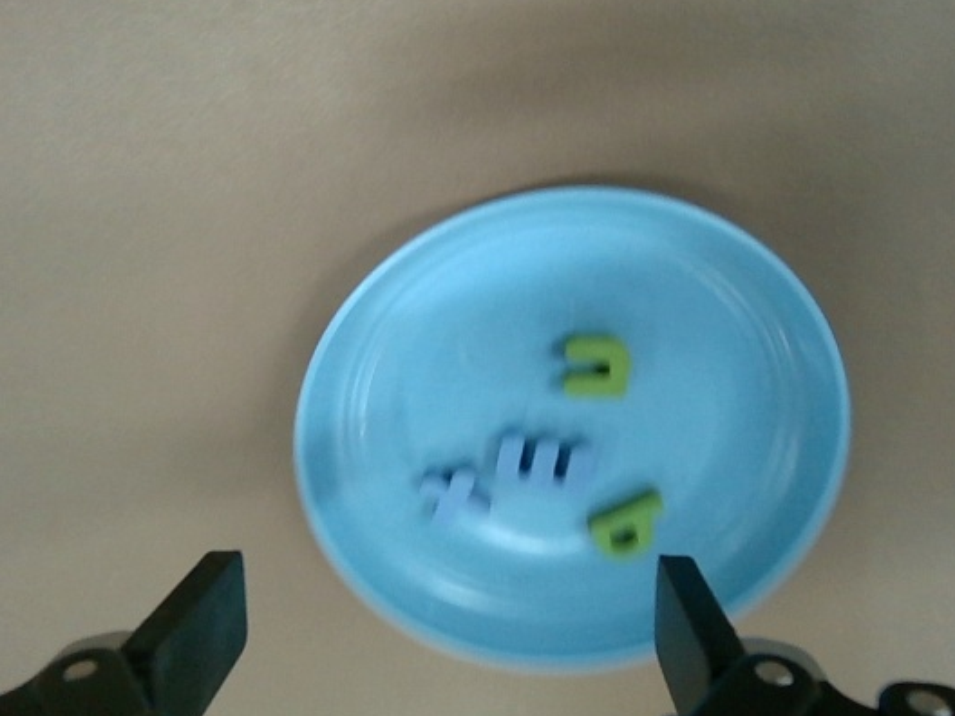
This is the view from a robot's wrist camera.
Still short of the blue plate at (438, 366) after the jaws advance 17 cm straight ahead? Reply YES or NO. NO.
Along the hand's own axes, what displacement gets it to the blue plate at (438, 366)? In the gripper frame, the offset from the fingertips to the blue plate at (438, 366) is 1.1 cm left, 3.9 cm up and 10.5 cm forward.
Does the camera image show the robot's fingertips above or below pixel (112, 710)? In the camera image, the robot's fingertips are above pixel (112, 710).
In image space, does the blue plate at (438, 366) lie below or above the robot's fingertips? The blue plate at (438, 366) appears above the robot's fingertips in the photo.
